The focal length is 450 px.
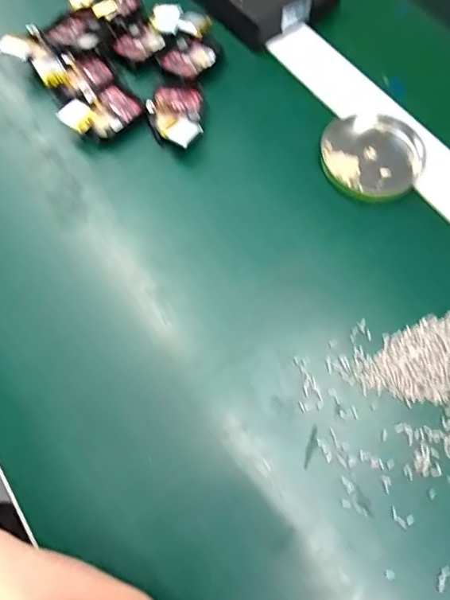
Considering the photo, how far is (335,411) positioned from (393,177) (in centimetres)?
16.2

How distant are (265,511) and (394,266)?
161 millimetres

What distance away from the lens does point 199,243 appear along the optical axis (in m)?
0.29

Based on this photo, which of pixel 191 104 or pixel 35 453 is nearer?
pixel 35 453

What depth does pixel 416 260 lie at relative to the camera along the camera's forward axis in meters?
0.28

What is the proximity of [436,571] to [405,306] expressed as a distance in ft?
0.44

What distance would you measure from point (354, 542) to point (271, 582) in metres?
0.04

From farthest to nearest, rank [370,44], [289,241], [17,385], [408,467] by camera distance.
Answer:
[370,44] > [289,241] > [17,385] > [408,467]

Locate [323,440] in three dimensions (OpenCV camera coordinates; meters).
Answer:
(0.052, 0.074, 0.238)

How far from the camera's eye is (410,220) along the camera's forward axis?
0.959ft

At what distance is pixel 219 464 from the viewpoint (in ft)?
0.78

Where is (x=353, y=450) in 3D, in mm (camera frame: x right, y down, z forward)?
(67, 78, 237)

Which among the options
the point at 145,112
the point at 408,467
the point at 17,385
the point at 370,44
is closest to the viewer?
the point at 408,467

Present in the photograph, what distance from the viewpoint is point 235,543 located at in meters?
0.22

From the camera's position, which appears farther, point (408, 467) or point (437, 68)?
point (437, 68)

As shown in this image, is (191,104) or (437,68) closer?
(191,104)

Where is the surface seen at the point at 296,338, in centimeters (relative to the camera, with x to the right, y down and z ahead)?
(4.1, 2.2, 25.9)

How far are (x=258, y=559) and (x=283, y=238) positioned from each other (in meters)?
0.18

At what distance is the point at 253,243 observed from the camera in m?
0.28

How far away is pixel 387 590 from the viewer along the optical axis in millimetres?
212

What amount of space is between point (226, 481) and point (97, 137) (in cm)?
23.6

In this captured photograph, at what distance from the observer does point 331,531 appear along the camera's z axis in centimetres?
22.4

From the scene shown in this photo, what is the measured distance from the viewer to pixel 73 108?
1.015 ft
